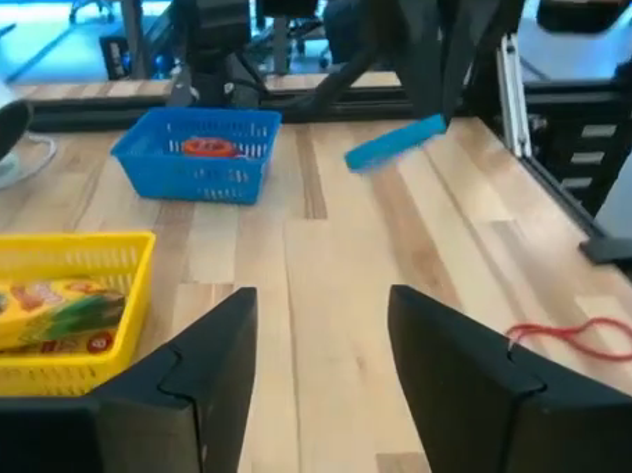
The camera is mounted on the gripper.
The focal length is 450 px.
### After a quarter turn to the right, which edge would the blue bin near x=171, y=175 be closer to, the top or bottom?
top

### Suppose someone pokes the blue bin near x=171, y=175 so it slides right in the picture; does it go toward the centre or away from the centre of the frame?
toward the centre

